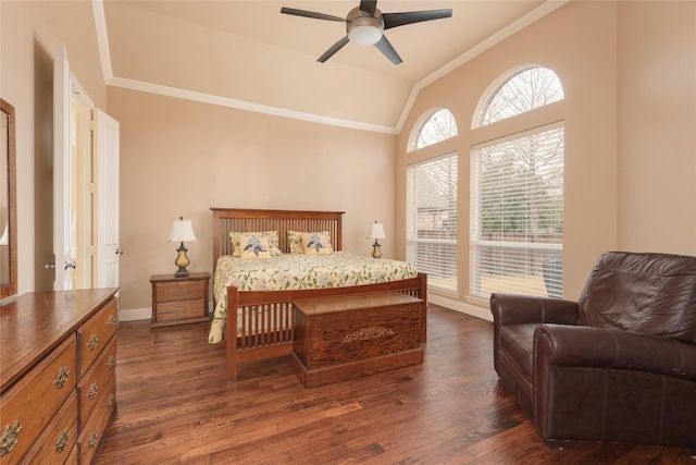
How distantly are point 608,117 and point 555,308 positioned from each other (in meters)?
1.90

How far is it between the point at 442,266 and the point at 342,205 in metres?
1.88

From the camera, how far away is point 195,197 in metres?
4.23

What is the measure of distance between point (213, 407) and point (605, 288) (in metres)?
2.72

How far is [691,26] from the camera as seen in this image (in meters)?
2.32

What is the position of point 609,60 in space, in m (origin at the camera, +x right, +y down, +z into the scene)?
(2.35, -1.55, 2.80)

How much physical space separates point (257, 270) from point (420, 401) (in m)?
1.59

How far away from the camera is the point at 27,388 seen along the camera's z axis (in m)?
0.88

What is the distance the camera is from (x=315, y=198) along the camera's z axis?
16.5 ft

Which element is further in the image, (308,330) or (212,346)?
(212,346)

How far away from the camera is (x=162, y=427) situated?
182 cm

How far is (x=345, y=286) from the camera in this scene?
291 cm

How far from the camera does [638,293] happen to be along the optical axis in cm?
190

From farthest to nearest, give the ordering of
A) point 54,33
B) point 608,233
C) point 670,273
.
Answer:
point 608,233 > point 54,33 > point 670,273

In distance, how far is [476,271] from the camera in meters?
4.16

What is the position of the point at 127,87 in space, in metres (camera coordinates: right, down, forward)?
(-2.73, -1.79, 3.86)

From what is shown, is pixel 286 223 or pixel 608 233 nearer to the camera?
pixel 608 233

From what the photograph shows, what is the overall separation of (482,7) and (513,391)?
11.9ft

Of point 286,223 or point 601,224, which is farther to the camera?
point 286,223

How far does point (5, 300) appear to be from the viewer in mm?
1483

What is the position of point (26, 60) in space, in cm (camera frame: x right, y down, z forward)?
(-182, -97, 176)

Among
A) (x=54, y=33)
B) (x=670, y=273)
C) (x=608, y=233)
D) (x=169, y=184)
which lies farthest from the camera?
(x=169, y=184)

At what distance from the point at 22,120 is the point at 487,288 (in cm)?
449
